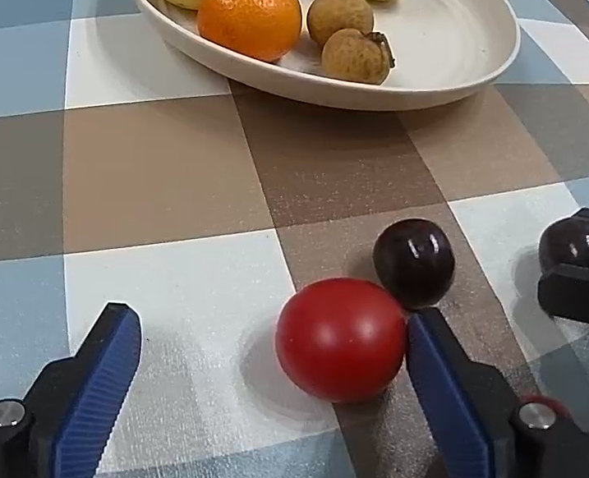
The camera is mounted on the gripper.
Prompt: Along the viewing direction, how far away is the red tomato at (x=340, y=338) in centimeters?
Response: 12.5

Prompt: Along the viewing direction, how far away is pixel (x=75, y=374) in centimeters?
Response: 8.5

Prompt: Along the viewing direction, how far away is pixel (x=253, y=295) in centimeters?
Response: 16.5

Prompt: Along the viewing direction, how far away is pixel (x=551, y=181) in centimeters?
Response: 22.5

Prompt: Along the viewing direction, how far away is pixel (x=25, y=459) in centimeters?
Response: 6.5

